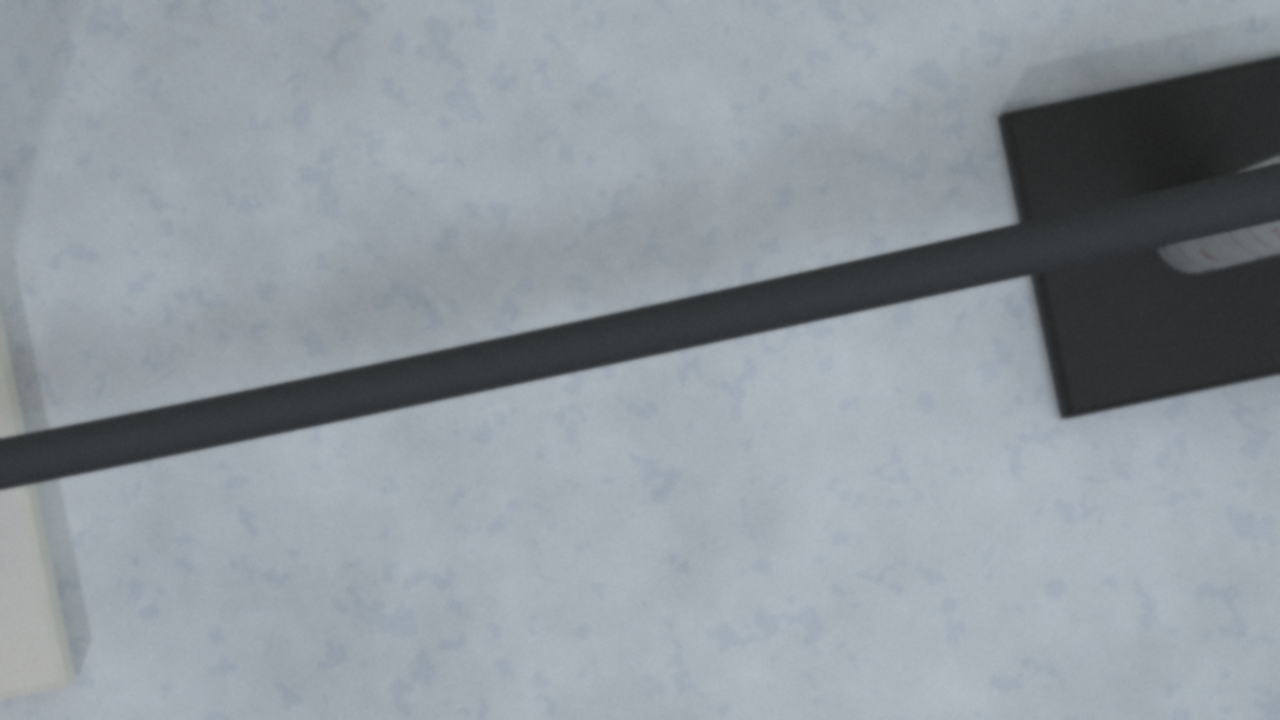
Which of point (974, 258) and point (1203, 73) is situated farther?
point (1203, 73)

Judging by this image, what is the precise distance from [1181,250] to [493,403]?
0.654 feet

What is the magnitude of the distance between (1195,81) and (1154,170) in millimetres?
28

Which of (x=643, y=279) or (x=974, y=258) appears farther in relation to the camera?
(x=643, y=279)

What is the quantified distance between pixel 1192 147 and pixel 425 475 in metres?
0.24

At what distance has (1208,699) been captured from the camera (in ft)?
2.39

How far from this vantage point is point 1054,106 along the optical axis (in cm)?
71.6

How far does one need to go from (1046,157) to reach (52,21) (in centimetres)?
28.9

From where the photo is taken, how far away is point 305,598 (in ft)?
2.39

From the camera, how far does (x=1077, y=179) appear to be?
2.347 feet

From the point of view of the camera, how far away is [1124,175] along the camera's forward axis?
71.5 cm

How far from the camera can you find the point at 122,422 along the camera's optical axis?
0.57m

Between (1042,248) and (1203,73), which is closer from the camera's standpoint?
(1042,248)

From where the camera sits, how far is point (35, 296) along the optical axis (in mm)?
731

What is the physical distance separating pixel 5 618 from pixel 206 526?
0.203 ft

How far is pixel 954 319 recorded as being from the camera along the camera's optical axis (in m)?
0.73

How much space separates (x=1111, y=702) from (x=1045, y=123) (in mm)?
168

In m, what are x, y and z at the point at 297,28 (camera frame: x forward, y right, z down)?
(0.732, -0.099, -0.096)

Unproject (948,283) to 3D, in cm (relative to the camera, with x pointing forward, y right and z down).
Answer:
(54.5, 6.7, -1.7)

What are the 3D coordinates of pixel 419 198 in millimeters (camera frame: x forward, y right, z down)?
(731, -64, -47)

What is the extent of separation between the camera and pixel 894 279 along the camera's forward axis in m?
0.55
